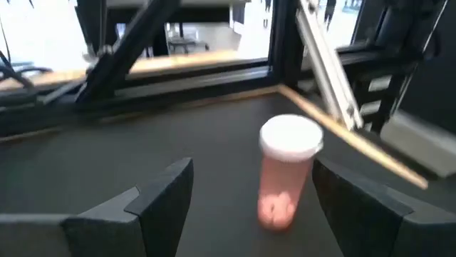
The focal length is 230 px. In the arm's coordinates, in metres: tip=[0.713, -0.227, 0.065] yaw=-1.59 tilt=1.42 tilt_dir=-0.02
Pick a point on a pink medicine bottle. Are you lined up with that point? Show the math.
Pink medicine bottle: at (290, 132)
Where the gripper would land if lowered vertically: (249, 235)
Error right in the image: about 0.020 m
Error up in the image: about 0.009 m
Image right, in the arm's axes = (cos(yaw), sin(yaw)) = (cos(-1.59), sin(-1.59)) = (-0.019, -1.000)
Image up, in the arm's axes = (-sin(yaw), cos(yaw)) = (1.000, -0.019)
Move = error right * image right + error up * image up = 0.020 * (-0.019, -1.000) + 0.009 * (1.000, -0.019) = (0.009, -0.020) m
New position = tip + move = (0.713, -0.227) + (0.009, -0.020) = (0.722, -0.247) m
Distance to move = sqrt(0.009^2 + (-0.020)^2) = 0.022 m
Lined up (within 0.02 m)? 0.022 >= 0.02, so no
